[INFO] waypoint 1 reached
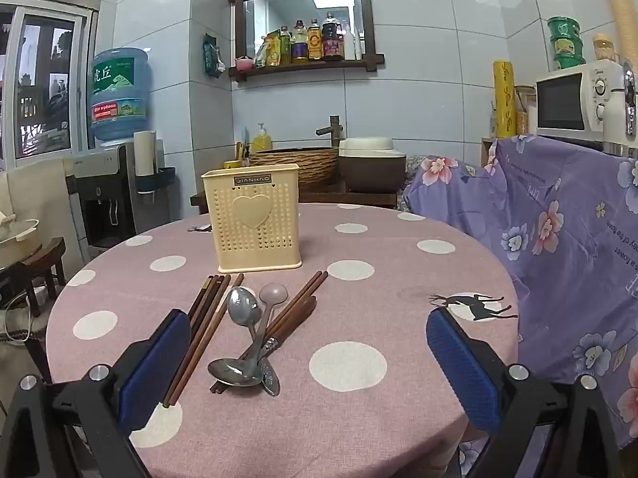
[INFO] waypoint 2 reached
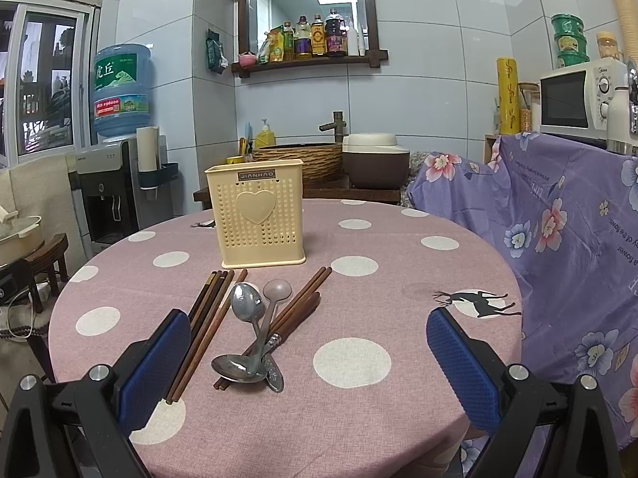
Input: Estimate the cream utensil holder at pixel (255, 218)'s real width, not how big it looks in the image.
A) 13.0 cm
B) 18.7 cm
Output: A
